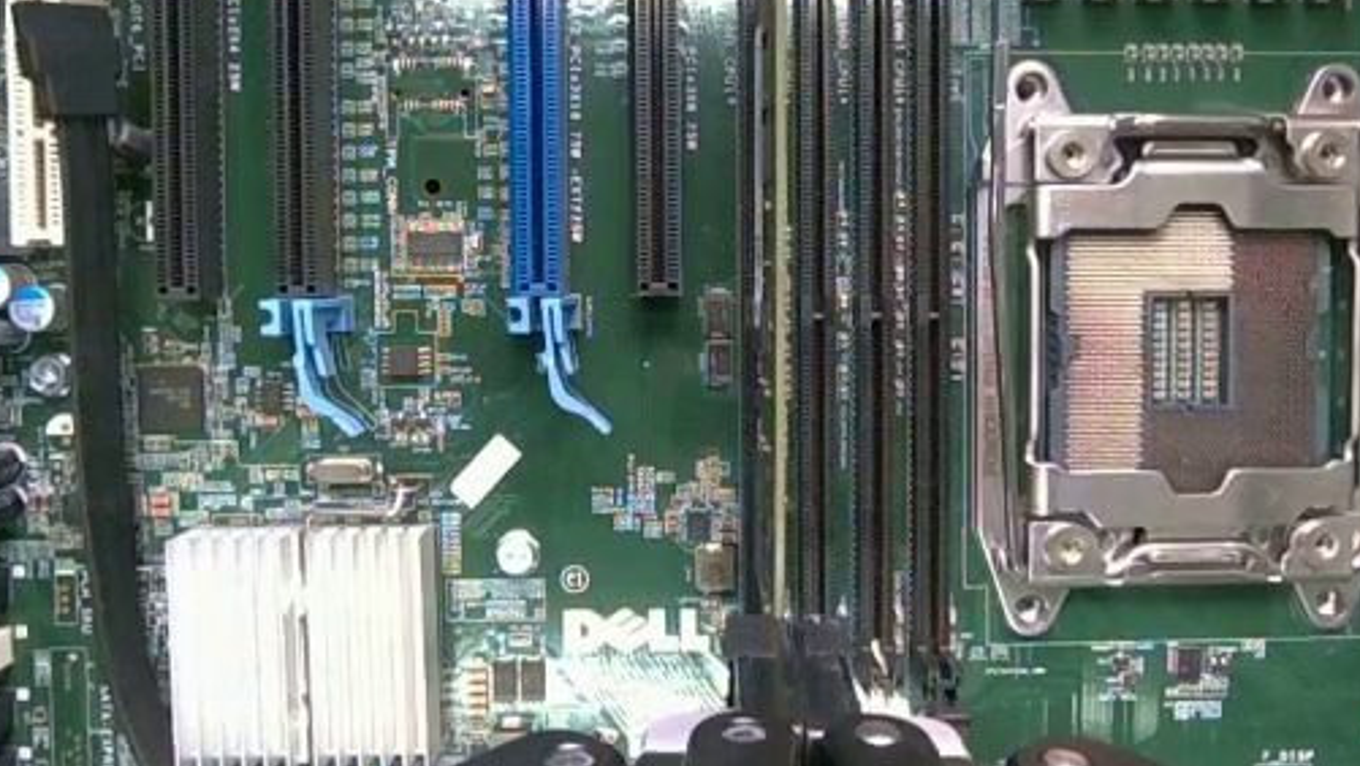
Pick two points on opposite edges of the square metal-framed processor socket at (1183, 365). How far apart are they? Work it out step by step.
True span ≈ 8.3 cm
Opposite edges: (1179, 118), (1187, 582)
Span in pixels = √((1187 − 1179)² + (582 − 118)²) = 464 px
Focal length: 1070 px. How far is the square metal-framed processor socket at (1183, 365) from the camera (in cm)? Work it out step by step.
Distance from the camera = focal length × true span ÷ span in pixels = 1070 × 8.3 ÷ 464 = 19.1 cm
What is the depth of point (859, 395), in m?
0.190
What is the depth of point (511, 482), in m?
0.191
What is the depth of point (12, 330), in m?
0.184
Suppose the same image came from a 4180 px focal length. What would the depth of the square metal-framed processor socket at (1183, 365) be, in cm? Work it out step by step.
Distance from the camera = focal length × true span ÷ span in pixels = 4180 × 8.3 ÷ 464 = 74.8 cm
